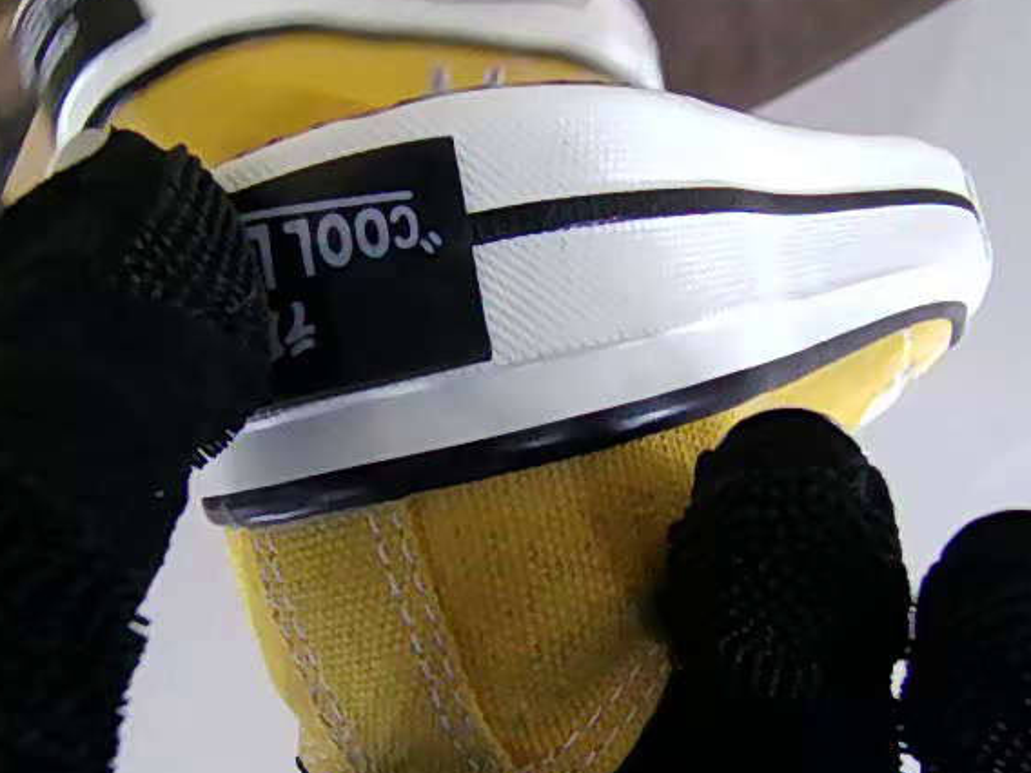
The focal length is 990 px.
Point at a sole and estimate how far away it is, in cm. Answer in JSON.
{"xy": [714, 244], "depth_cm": 12.6}
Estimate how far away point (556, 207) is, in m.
0.116
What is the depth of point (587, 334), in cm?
11.7
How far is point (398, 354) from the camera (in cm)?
11.2
